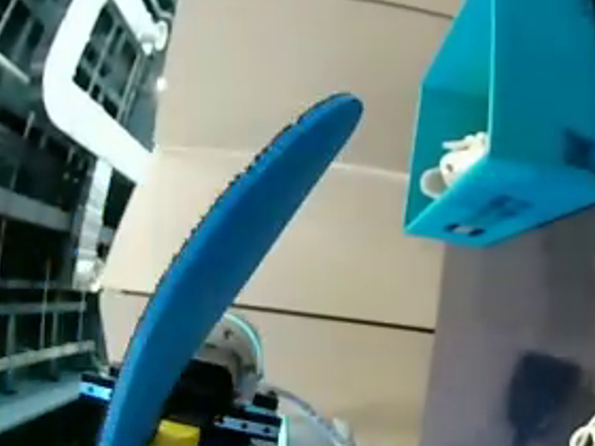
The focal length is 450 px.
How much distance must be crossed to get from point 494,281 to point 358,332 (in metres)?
1.07

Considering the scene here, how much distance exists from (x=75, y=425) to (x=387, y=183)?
7147 mm

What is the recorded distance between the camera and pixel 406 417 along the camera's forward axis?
172.8cm

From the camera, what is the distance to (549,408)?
400mm

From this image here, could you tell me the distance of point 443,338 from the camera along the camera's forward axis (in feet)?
2.74

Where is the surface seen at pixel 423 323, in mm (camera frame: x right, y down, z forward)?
(488, 385, 1649)

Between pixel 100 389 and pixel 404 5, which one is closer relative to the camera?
pixel 100 389

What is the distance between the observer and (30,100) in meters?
4.84

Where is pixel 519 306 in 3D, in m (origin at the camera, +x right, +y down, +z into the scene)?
(0.293, 0.103, 0.534)

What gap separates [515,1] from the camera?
419mm

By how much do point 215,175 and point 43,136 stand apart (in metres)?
5.17

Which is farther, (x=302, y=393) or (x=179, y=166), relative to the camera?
(x=179, y=166)

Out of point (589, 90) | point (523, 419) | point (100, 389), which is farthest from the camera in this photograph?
point (523, 419)

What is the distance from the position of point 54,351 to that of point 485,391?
24.494ft

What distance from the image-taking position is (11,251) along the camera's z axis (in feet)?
17.86

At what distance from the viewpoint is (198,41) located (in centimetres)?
195.2

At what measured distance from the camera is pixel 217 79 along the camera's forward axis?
6.476ft

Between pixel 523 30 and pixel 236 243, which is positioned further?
pixel 523 30

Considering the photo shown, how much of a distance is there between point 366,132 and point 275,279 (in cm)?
77.8

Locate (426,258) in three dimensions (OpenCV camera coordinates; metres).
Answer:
(0.525, 0.137, 1.783)

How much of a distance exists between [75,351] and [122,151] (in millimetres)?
3468

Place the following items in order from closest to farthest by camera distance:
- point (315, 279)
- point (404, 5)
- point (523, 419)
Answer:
point (523, 419) < point (315, 279) < point (404, 5)

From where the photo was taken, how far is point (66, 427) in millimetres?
6310
